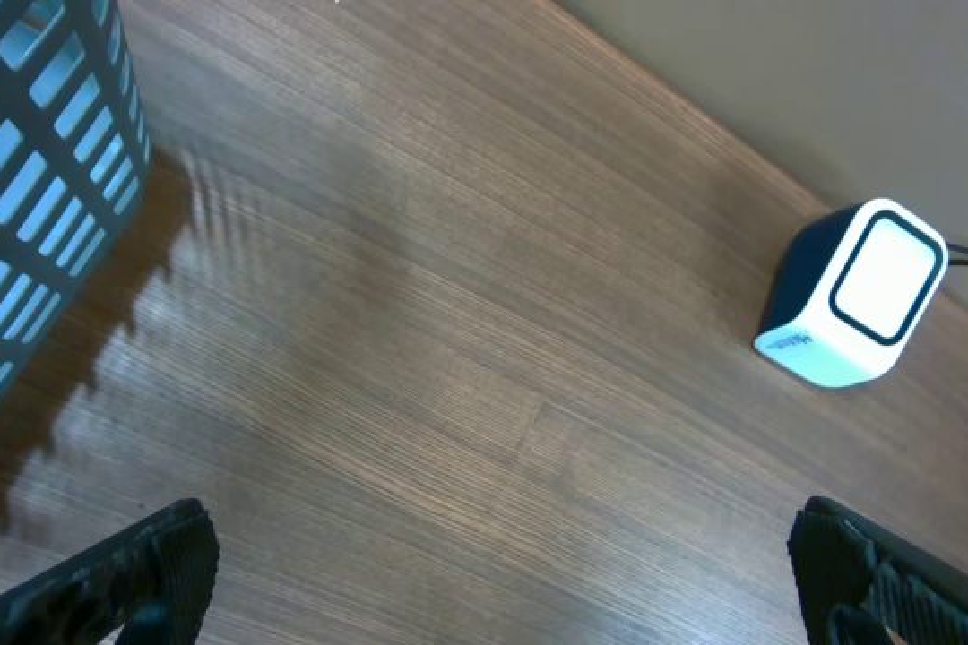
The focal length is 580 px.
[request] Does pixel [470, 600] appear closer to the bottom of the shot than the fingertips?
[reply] yes
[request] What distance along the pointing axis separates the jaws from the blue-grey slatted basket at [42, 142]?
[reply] approximately 0.138 m
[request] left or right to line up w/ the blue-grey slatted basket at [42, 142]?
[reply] left
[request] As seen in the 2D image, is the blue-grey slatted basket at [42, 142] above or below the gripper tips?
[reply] above
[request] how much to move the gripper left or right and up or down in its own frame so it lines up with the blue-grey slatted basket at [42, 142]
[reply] 0.163 m to the left, 0.041 m up
